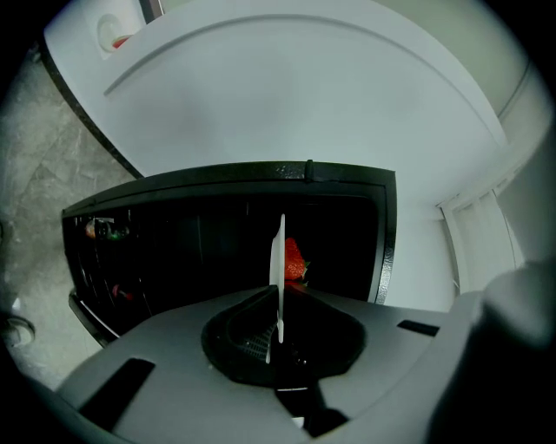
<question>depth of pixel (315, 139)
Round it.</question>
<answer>~14 in</answer>
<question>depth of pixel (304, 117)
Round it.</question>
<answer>~13 in</answer>
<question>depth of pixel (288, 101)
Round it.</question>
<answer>~13 in</answer>
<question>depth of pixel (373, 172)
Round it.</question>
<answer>~5 in</answer>
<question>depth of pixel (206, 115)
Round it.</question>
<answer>~13 in</answer>
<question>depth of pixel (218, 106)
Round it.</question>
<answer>~12 in</answer>
